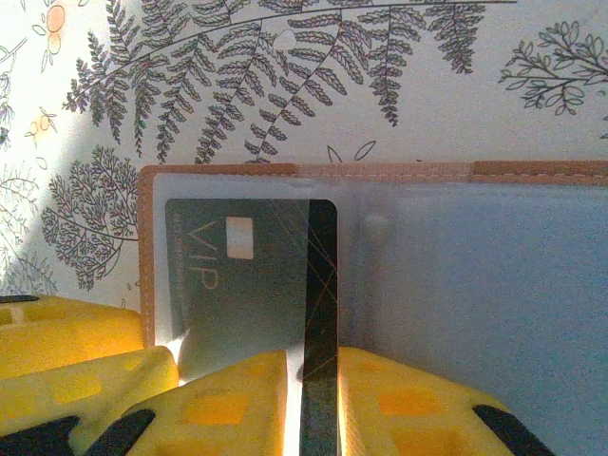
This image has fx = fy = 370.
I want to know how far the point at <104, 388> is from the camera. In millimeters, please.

The camera is 88 millimeters from the point at <104, 388>.

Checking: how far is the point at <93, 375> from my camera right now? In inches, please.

It's roughly 3.6 inches from the lens.

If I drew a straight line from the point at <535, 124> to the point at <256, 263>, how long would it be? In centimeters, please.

~7.3 centimeters

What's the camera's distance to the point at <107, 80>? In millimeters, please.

It's roughly 141 millimeters from the lens.

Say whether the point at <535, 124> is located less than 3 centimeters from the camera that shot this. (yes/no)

no

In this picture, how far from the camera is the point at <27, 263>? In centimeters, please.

Depth: 17.3 centimeters.

